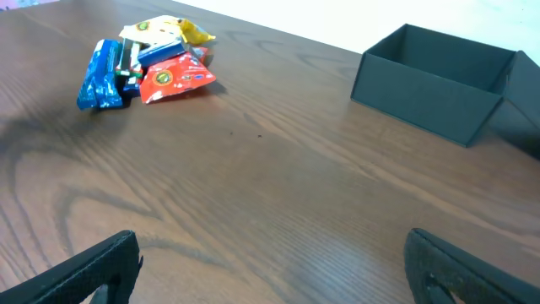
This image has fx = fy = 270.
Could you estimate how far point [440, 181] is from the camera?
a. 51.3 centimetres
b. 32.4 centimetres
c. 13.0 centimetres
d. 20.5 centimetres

b. 32.4 centimetres

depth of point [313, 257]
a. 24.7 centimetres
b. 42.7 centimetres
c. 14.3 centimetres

a. 24.7 centimetres

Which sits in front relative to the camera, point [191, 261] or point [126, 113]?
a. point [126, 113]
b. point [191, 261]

b. point [191, 261]

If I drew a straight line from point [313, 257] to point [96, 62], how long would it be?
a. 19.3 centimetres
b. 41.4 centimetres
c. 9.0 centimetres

b. 41.4 centimetres

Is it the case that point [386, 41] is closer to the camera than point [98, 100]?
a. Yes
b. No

b. No

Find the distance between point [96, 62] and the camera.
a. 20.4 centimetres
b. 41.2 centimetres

b. 41.2 centimetres

